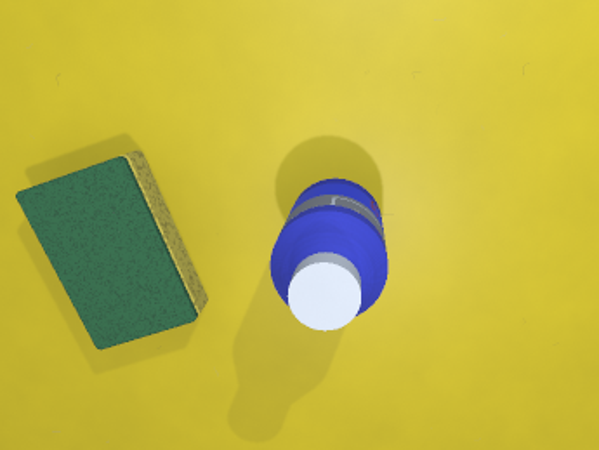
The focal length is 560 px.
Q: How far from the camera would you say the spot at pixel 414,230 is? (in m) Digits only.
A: 0.330
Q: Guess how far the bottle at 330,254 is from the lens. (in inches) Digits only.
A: 9.1
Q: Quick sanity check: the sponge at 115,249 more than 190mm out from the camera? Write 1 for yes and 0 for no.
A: 1
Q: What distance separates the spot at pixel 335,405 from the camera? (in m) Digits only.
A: 0.367
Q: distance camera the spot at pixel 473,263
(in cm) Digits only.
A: 33.2
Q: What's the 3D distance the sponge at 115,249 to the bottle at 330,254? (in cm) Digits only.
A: 14.5
